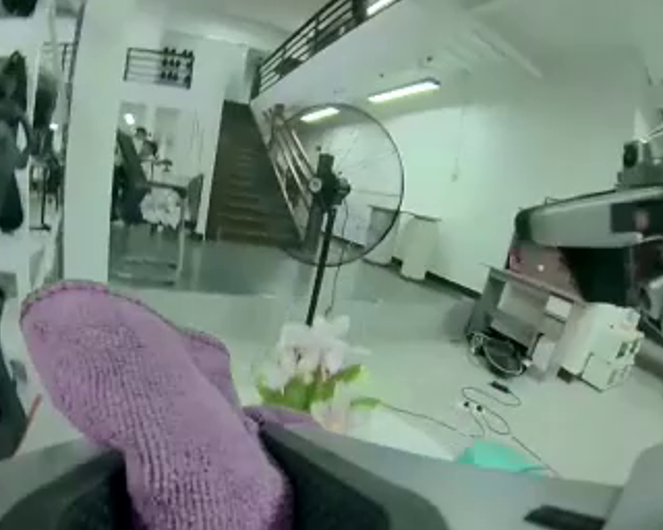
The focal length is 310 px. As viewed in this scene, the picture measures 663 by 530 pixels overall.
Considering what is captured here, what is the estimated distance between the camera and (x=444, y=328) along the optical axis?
301.8cm

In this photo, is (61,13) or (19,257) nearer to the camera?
(19,257)

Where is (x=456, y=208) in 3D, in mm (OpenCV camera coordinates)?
(1449, -638, 3731)

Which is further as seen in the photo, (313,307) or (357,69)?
(357,69)

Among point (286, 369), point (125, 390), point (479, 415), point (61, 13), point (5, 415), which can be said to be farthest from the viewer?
point (479, 415)

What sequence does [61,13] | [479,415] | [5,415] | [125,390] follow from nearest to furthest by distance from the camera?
[125,390] → [5,415] → [61,13] → [479,415]

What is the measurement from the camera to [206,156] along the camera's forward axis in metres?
3.274

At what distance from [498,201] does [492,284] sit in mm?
883

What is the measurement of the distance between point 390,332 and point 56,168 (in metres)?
2.597

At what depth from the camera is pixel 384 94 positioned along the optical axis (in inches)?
155.52

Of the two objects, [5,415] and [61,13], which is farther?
[61,13]

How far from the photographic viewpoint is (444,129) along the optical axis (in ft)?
12.700

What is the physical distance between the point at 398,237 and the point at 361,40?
2409mm

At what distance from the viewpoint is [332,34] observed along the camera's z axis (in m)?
4.192

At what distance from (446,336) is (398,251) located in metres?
1.392

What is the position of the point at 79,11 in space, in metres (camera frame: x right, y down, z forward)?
(-1.162, -1.382, 1.002)

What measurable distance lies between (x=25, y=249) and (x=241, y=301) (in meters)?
1.361

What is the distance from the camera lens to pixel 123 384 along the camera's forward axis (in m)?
0.050

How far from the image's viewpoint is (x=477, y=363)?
257.6cm

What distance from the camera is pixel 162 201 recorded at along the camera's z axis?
1.738 m

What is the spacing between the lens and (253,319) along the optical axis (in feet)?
6.895

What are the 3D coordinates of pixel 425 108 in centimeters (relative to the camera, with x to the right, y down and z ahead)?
(132.2, -200.9, 408.4)

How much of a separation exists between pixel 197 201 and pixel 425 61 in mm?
3151
